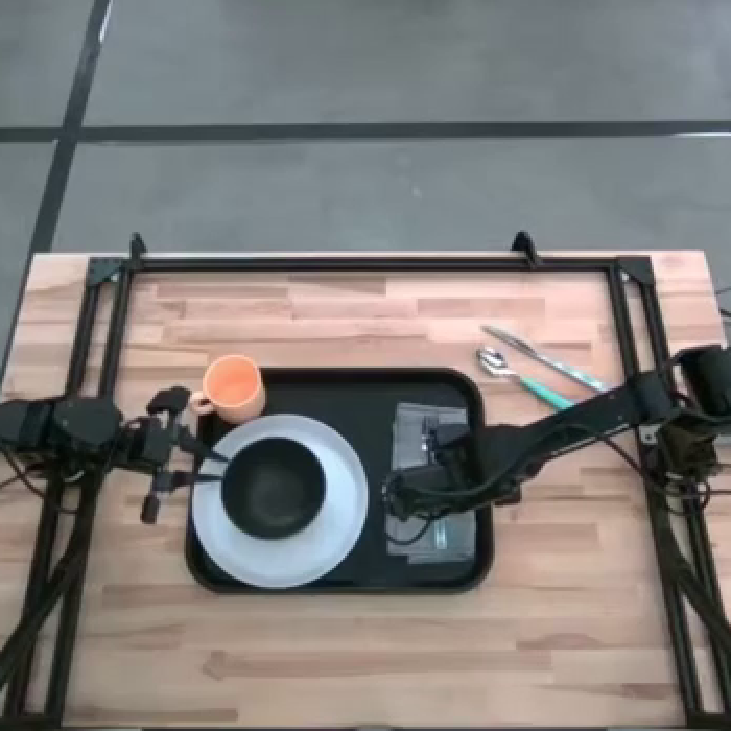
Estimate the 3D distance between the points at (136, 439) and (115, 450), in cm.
3.1
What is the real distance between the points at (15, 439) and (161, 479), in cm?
18.8
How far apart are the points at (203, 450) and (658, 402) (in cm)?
58.2
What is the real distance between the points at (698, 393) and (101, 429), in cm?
67.6
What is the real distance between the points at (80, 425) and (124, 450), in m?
0.09
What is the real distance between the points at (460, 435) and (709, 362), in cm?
33.3
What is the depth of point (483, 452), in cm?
75.1
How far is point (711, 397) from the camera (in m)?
0.68
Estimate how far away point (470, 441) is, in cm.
76.4
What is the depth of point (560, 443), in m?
0.71
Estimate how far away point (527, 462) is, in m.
0.72
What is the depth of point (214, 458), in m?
0.93
